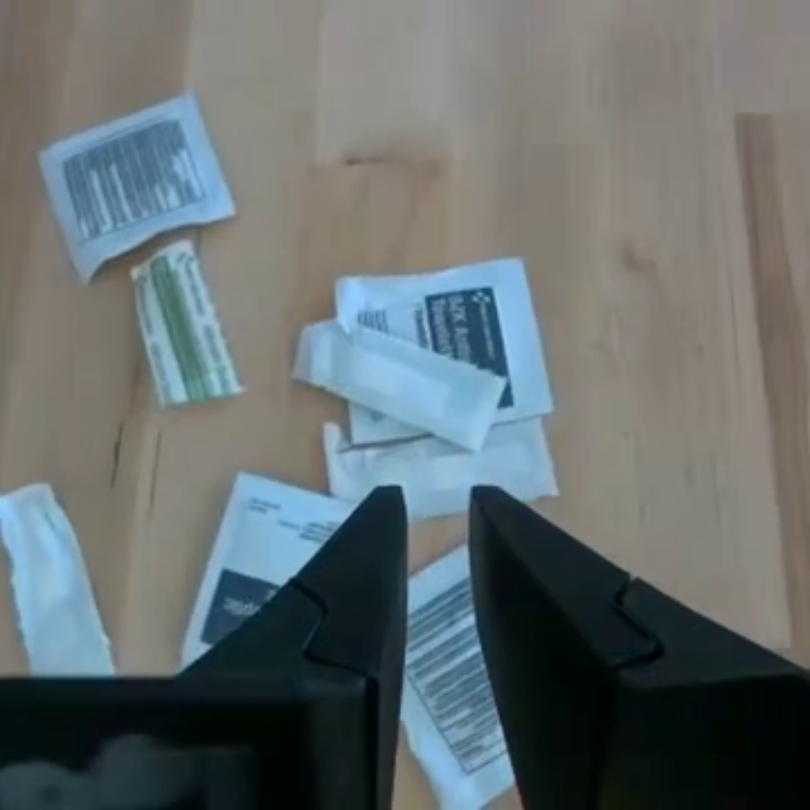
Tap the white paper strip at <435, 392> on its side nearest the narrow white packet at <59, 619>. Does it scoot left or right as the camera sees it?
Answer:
Right.
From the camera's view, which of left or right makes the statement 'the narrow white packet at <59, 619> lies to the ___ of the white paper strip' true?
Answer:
Left.
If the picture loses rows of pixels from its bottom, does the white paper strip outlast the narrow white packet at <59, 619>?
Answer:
Yes.
